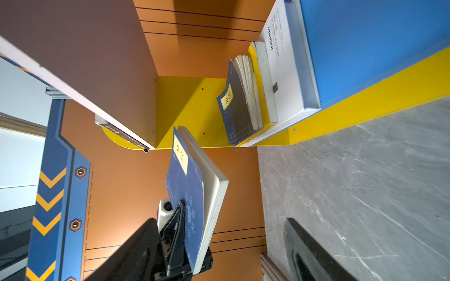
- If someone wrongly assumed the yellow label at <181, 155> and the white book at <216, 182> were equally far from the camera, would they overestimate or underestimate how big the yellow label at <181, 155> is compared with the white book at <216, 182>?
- underestimate
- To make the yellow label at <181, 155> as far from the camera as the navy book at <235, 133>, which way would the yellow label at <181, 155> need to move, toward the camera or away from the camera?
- away from the camera
